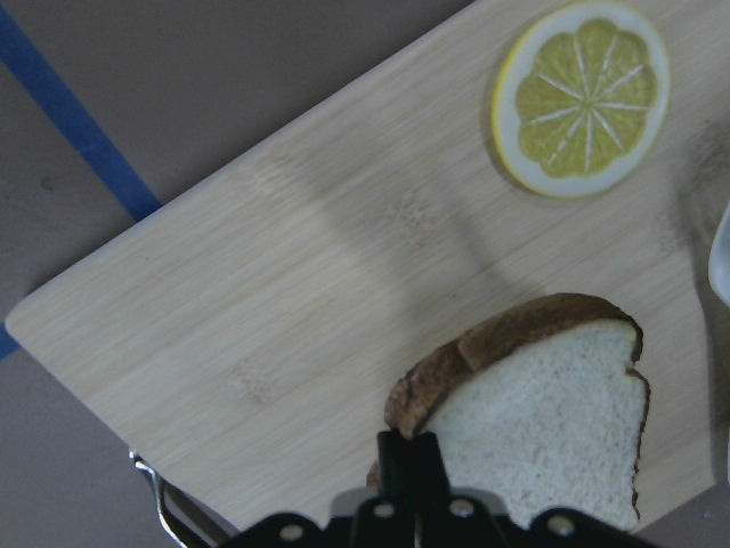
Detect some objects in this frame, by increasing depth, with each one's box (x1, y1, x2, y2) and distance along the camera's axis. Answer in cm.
1. lemon slice: [492, 1, 671, 198], 16.1 cm
2. wooden cutting board: [8, 0, 730, 527], 17.4 cm

